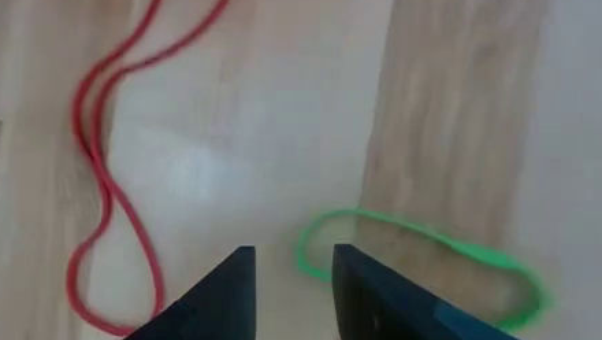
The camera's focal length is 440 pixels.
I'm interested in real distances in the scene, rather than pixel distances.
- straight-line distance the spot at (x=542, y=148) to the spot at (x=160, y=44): 0.128 meters
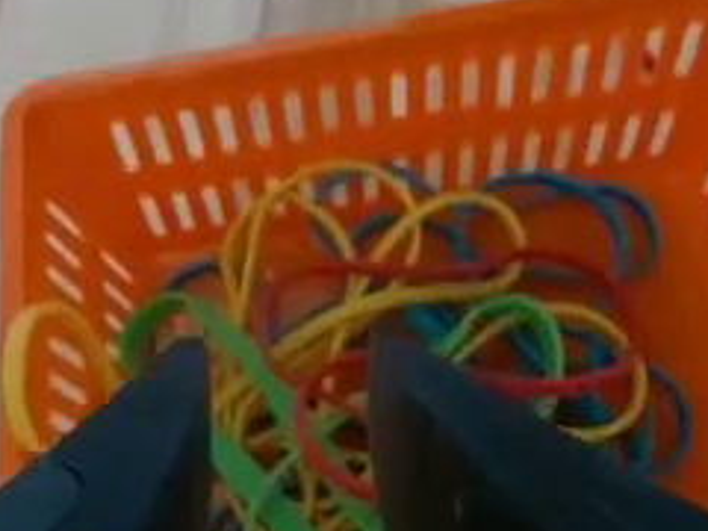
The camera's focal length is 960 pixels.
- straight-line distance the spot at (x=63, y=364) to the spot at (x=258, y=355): 0.038 meters
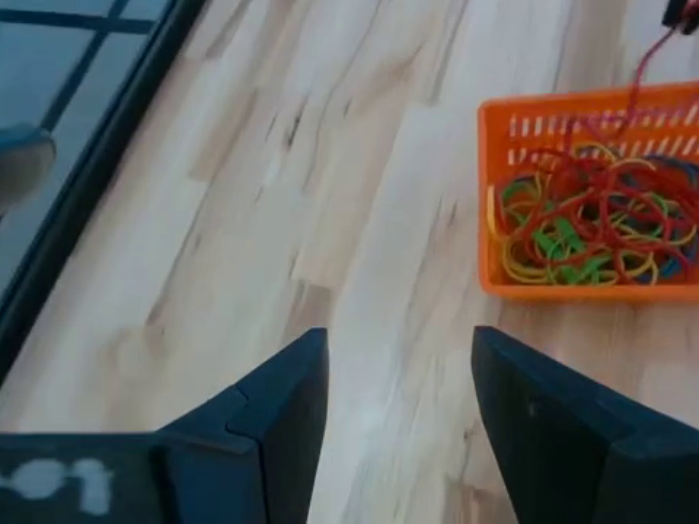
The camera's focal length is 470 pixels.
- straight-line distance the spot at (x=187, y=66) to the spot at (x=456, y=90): 0.242 meters
